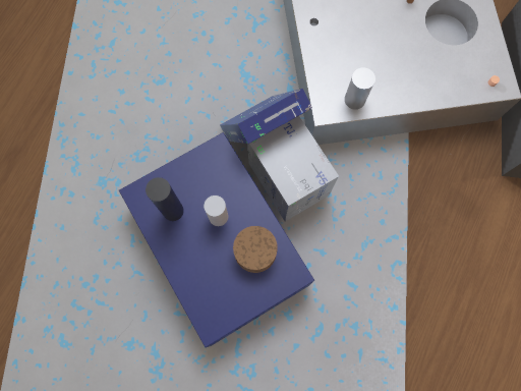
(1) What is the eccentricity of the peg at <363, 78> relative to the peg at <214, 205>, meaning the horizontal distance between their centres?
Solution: approx. 6.1 in
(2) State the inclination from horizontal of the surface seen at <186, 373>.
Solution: approx. 0 deg
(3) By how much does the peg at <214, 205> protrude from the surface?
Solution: approx. 1.5 in
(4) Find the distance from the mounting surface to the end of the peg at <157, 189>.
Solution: approx. 2.6 in
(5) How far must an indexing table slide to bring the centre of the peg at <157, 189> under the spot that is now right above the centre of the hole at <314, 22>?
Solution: approx. 8.3 in
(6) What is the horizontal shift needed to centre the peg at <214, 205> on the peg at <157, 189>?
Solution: approx. 1.5 in
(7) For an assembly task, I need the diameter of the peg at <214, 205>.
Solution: approx. 0.6 in
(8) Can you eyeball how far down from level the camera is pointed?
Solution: approx. 75 deg
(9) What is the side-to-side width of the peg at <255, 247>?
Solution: approx. 1.3 in
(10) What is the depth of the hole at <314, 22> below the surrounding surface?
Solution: approx. 0.3 in
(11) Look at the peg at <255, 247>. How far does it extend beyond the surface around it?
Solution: approx. 0.8 in
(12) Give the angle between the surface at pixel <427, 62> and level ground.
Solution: approx. 0 deg
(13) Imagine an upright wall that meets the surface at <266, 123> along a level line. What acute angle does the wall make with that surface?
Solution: approx. 65 deg
